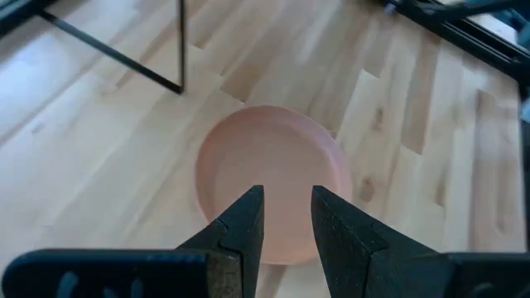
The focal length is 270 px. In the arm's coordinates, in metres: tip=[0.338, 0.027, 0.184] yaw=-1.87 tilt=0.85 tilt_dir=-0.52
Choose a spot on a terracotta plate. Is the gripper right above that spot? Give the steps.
Terracotta plate: pixel (273, 179)
Going straight down, the gripper lands at: (230, 253)
Error right in the image ≈ 0.047 m
Error up in the image ≈ 0.087 m
Image right, in the arm's axes = (cos(yaw), sin(yaw)) = (cos(-1.87), sin(-1.87)) = (-0.295, -0.956)
Image up, in the arm's axes = (-sin(yaw), cos(yaw)) = (0.956, -0.295)
Move = error right * image right + error up * image up = 0.047 * (-0.295, -0.956) + 0.087 * (0.956, -0.295) = (0.069, -0.071) m
Target = tip + move = (0.338, 0.027) + (0.069, -0.071) = (0.407, -0.044) m
Distance to move = sqrt(0.069^2 + (-0.071)^2) = 0.099 m
Lined up (within 0.02 m)? 0.099 >= 0.02, so no
